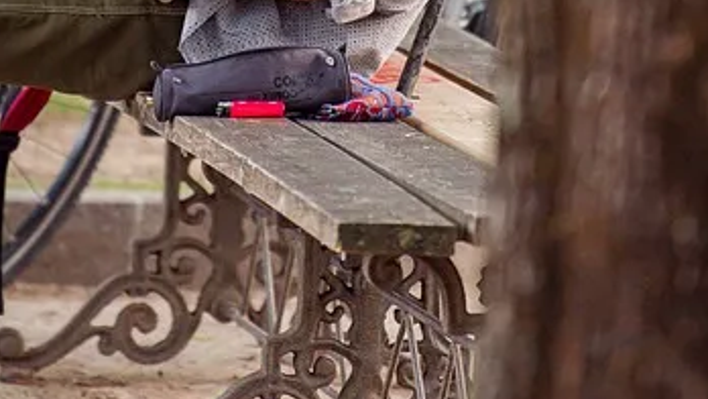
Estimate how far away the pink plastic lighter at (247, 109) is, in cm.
856.2
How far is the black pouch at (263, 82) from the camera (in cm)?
858.6
